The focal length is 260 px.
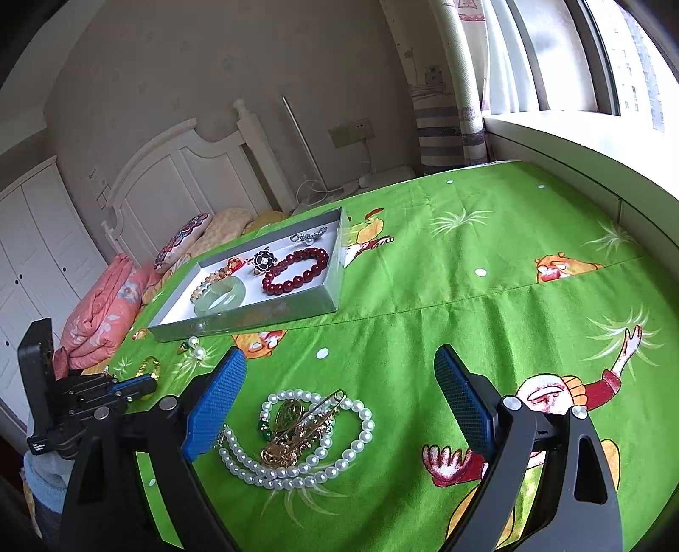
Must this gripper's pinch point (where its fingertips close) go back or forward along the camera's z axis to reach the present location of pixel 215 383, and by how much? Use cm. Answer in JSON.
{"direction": "back", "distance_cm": 4.6}

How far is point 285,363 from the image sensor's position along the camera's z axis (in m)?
0.206

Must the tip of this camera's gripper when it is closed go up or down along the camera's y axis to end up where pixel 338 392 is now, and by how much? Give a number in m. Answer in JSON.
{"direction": "down", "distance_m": 0.039}

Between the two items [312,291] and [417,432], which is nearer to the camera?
[417,432]

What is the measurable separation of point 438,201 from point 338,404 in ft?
0.938

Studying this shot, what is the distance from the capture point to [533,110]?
0.400 meters

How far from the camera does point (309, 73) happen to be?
812mm

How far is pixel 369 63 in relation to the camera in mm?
763

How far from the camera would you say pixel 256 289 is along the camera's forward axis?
0.320 metres

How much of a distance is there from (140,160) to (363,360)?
1.604 m

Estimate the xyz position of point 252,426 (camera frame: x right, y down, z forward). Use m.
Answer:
(-0.065, 0.108, 0.164)

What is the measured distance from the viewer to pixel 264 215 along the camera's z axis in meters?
1.140

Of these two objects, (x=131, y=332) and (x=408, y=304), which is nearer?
(x=408, y=304)

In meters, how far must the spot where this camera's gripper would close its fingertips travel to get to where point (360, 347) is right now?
0.064

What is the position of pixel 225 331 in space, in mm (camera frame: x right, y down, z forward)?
(-128, 57, 268)

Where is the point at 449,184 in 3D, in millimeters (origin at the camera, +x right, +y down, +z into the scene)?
(167, -148, 360)

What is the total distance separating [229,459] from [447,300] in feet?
0.664

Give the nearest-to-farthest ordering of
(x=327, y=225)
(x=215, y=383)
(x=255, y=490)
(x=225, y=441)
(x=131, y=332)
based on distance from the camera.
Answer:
(x=215, y=383), (x=255, y=490), (x=225, y=441), (x=327, y=225), (x=131, y=332)

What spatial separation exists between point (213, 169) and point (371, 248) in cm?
112.8

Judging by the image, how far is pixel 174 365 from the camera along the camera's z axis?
0.859ft

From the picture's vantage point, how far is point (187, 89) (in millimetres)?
843

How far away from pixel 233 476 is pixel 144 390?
147mm

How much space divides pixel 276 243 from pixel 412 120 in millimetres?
872

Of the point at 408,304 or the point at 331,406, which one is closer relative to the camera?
the point at 331,406

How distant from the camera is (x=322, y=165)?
3.477 feet

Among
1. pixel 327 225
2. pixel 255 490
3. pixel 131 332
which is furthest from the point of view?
pixel 131 332

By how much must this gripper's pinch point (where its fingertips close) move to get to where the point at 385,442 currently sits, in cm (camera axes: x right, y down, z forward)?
(2.4, 5.4, -0.4)
